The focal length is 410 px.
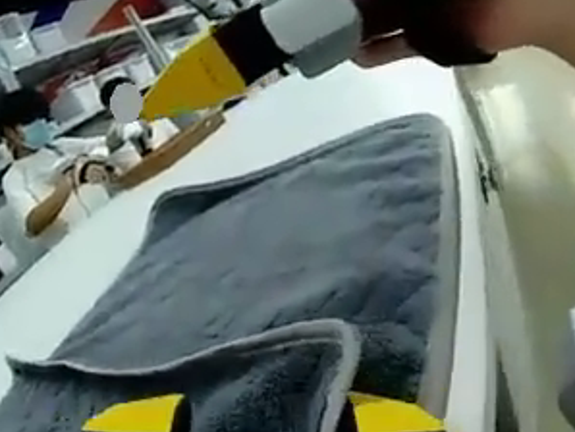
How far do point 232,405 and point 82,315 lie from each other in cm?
30.4

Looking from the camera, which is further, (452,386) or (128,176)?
(128,176)

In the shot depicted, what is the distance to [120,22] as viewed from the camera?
12.774ft

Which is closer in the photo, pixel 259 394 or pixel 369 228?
pixel 259 394

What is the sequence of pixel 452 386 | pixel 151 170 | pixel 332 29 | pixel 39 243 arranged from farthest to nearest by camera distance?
pixel 39 243, pixel 151 170, pixel 332 29, pixel 452 386

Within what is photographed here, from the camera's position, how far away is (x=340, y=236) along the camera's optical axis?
23.6 centimetres

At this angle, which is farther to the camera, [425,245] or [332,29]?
[425,245]

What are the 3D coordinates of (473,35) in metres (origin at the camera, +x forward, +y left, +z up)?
(0.161, -0.087, 0.082)

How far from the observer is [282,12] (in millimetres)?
136

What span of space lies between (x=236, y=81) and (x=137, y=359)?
17.7 cm

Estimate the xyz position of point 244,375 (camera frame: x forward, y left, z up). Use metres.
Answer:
(0.157, 0.017, -0.065)

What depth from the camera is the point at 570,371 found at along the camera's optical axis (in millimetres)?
207

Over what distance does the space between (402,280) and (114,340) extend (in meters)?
0.212

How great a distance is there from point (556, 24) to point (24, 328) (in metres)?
0.636

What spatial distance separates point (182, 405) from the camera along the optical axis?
10.4 cm

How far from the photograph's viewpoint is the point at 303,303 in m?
0.196

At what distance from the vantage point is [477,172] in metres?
0.242

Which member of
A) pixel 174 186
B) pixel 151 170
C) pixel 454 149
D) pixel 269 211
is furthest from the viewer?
pixel 151 170

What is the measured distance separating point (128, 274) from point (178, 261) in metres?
0.080

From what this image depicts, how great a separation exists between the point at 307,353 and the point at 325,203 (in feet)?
0.501

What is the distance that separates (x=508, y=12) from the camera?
14.5cm

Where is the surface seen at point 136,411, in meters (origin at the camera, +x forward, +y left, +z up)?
(0.094, 0.039, -0.052)

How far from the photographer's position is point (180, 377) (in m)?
0.177
